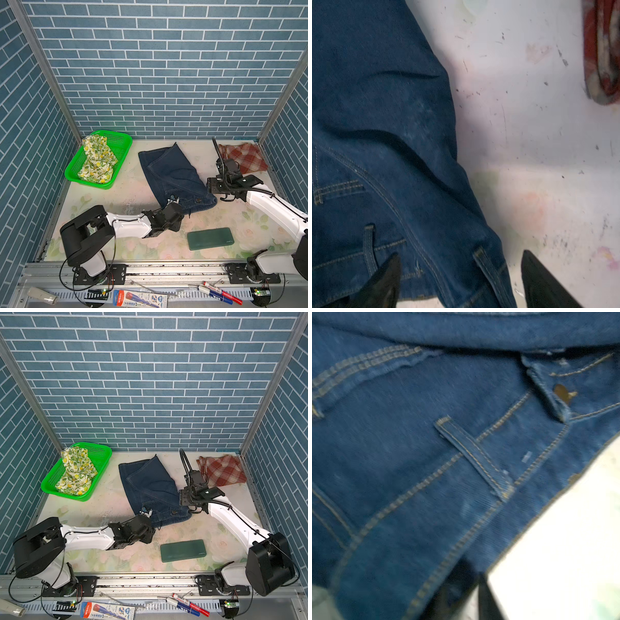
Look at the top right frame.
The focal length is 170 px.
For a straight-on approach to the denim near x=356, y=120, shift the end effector 0.107 m to the left and 0.039 m up.
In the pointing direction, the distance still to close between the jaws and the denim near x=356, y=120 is 0.126 m.
